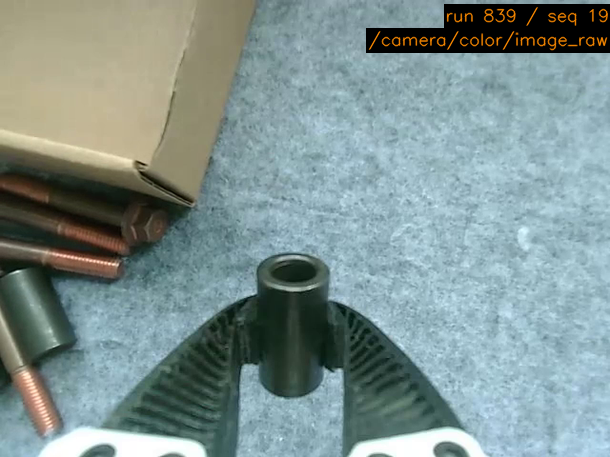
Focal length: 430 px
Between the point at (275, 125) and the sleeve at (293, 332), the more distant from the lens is the point at (275, 125).
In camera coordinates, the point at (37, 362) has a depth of 17.3 centimetres.
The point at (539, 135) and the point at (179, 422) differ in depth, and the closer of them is the point at (179, 422).
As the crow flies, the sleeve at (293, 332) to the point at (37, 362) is 12.6 centimetres.
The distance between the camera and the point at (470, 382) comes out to 16.5 centimetres.
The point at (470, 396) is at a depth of 16.5 centimetres.
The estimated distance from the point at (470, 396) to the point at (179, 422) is 12.3 centimetres.
